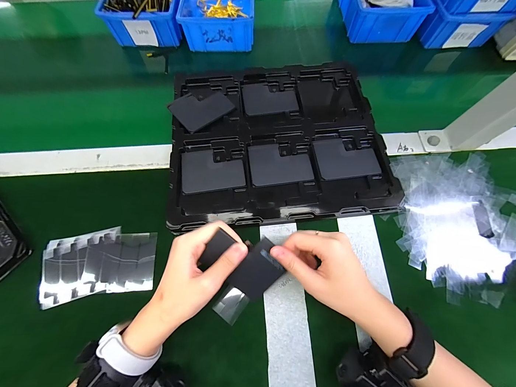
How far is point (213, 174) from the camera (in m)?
0.322
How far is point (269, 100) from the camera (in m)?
0.371
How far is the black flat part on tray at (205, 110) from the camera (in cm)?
35.7
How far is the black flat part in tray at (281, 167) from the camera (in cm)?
32.8
